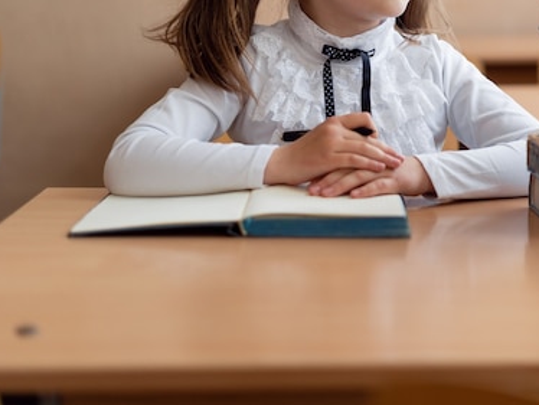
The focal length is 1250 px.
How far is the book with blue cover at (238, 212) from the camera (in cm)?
132.1
